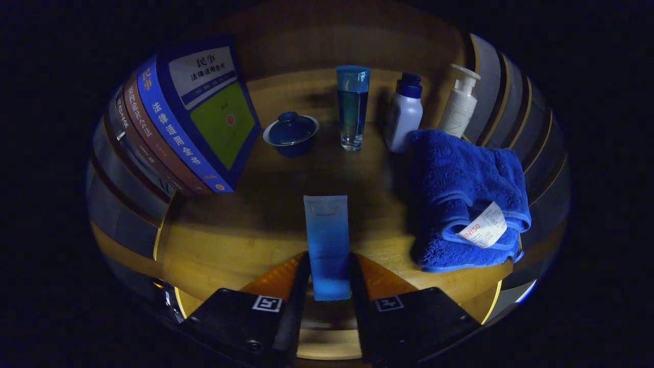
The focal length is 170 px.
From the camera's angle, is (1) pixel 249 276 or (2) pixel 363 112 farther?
(2) pixel 363 112

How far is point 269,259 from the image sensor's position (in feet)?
0.49

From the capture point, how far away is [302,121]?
0.20 meters

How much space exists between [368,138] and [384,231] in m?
0.17

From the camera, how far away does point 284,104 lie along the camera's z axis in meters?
0.25

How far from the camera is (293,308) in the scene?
64mm

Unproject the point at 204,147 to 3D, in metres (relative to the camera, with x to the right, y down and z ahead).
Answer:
(-0.147, -0.058, 0.148)

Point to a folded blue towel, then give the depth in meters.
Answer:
(462, 193), 0.097 meters

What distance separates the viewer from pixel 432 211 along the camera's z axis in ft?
0.36

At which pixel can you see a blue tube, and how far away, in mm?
[327,245], 129 mm

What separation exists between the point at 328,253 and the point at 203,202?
20.1 centimetres

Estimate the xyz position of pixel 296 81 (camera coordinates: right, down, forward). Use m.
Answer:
(-0.055, -0.200, 0.208)

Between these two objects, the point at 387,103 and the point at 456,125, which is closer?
the point at 456,125

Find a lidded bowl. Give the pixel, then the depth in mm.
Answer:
(291,134), 191 mm

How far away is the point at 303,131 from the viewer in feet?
0.64

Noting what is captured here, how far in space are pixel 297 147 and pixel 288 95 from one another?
0.13 m

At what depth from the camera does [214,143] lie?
0.17 m

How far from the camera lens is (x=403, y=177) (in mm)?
198

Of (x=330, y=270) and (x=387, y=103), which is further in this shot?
(x=387, y=103)

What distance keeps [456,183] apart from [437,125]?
0.24m

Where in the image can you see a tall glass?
[352, 107]

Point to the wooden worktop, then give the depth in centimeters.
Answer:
(230, 239), 16.2 centimeters
